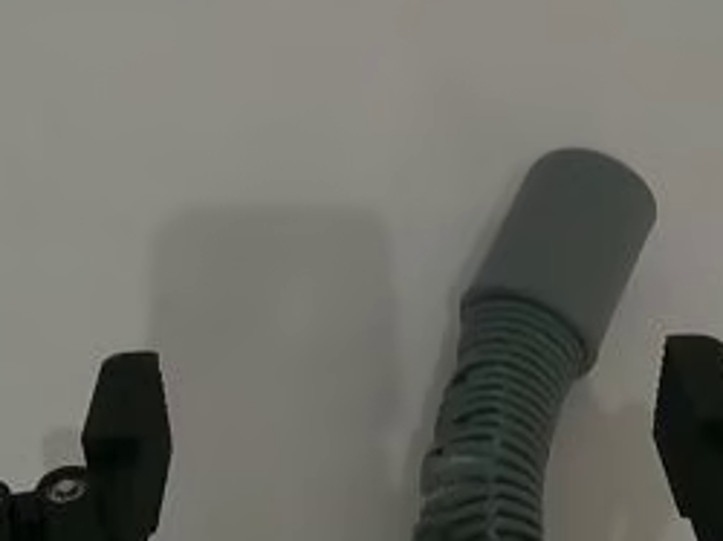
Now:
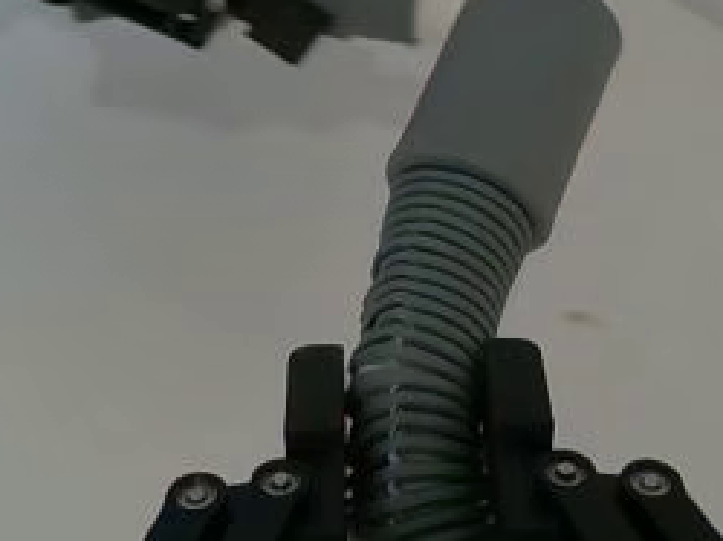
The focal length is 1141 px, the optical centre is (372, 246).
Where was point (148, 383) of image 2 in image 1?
out of view
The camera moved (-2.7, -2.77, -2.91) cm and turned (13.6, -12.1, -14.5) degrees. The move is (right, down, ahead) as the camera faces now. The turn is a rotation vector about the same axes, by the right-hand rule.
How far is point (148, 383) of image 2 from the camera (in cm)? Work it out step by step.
In image 1: out of view, so can't triangulate
Depth by eye: about 28.5 cm
